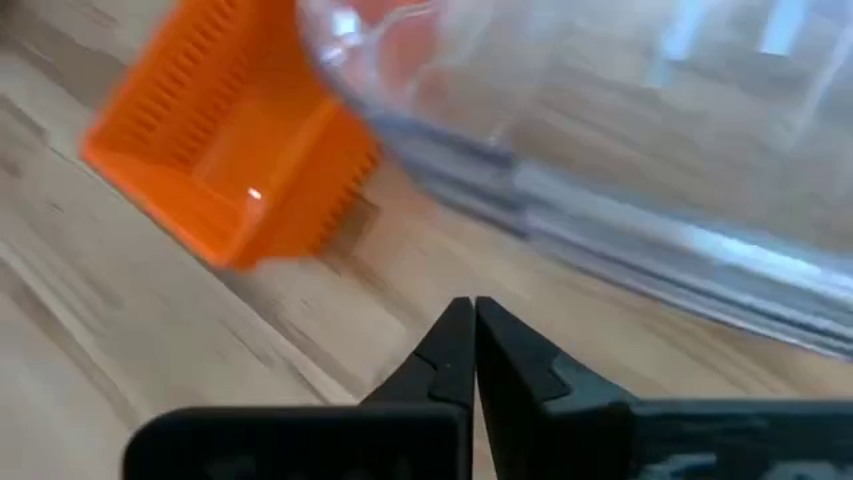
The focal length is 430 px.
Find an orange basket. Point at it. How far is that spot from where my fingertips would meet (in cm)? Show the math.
Where the fingertips would meet: at (477, 314), depth: about 10.9 cm
Orange basket: at (227, 142), depth: about 26.3 cm
Ahead = object depth - fingertip depth = 26.3 - 10.9 = 15.4 cm
Right of the fingertips: about -13.8 cm
Down from the fingertips: about -7.9 cm
Distance = sqrt(ahead^2 + right^2 + down^2) = sqrt(15.4^2 + (-13.8)^2 + (-7.9)^2) = 22.1 cm
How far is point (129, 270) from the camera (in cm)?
27.8
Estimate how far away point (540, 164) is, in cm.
22.0
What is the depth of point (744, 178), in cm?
19.3
